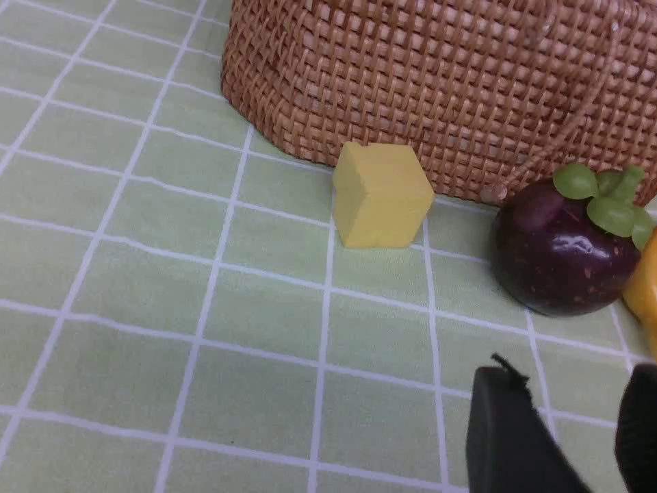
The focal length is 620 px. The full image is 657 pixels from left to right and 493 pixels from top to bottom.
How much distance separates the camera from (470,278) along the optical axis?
0.966 feet

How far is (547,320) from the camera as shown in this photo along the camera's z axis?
29.0cm

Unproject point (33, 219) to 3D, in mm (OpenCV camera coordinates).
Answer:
(-114, -10, 241)

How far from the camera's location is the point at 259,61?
0.304 metres

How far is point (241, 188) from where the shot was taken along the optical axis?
291 millimetres

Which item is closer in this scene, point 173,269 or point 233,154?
point 173,269

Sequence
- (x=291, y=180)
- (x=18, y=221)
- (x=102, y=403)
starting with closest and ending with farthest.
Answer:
1. (x=102, y=403)
2. (x=18, y=221)
3. (x=291, y=180)

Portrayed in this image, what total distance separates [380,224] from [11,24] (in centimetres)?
22.4

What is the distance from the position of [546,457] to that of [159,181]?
22.6 cm

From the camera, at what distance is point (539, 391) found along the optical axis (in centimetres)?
25.6

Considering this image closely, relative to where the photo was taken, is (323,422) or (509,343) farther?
(509,343)

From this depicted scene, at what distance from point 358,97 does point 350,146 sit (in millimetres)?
23

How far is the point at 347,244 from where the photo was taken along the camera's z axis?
28.1 centimetres

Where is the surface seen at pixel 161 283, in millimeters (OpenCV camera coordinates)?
(-64, 14, 237)

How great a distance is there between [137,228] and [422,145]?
0.136 meters

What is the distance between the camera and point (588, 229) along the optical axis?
0.253 metres

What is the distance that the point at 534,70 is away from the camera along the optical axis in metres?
0.267

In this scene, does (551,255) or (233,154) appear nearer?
(551,255)

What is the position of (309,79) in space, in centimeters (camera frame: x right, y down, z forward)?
(-0.8, -7.5, 27.9)

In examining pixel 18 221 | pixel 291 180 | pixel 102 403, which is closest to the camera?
pixel 102 403

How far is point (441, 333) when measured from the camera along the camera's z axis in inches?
10.39

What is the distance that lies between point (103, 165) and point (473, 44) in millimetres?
168

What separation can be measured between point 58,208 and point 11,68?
0.100m
